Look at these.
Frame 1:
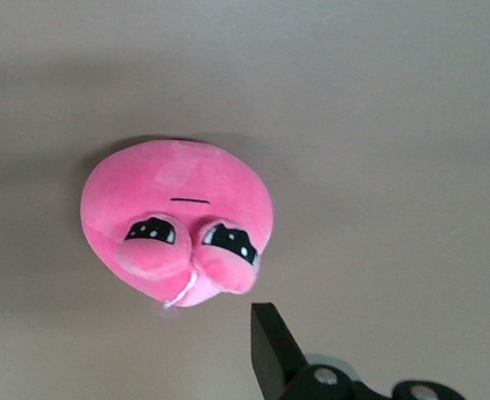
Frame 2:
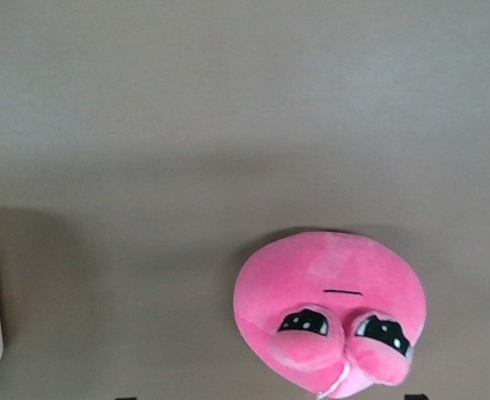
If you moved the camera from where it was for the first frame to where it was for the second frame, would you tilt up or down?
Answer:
up
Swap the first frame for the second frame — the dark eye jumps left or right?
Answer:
right
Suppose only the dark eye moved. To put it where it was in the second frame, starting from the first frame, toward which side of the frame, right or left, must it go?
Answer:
right
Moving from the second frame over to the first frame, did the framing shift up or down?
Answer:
down
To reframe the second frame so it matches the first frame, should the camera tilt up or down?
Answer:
down
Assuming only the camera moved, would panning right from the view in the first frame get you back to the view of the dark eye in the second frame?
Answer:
no
